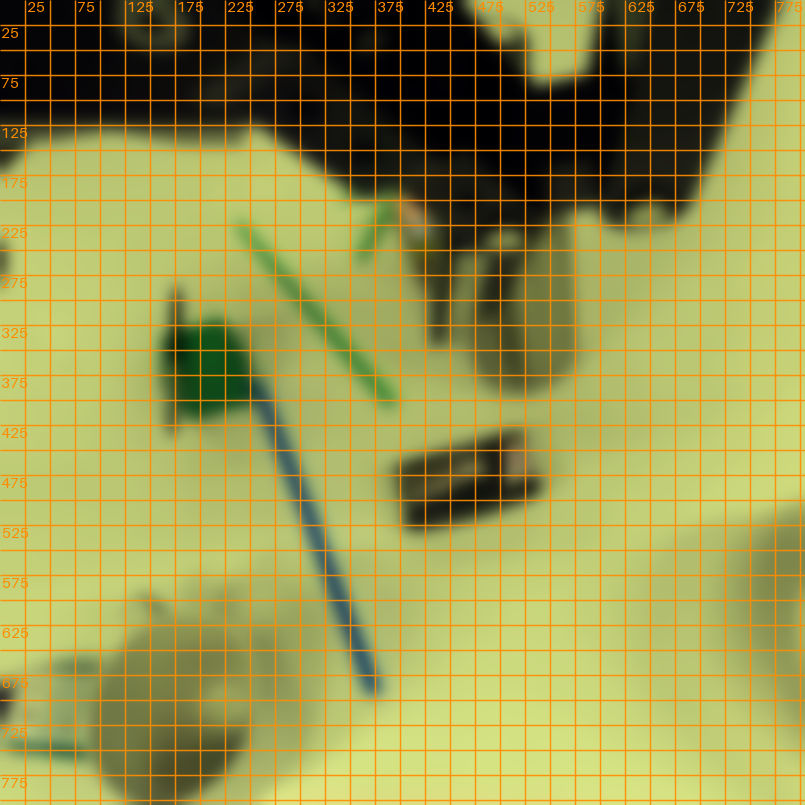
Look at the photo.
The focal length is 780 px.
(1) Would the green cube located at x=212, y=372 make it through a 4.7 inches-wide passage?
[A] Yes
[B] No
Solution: A
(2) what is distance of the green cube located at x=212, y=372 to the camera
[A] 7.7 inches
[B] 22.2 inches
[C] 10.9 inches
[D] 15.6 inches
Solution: B
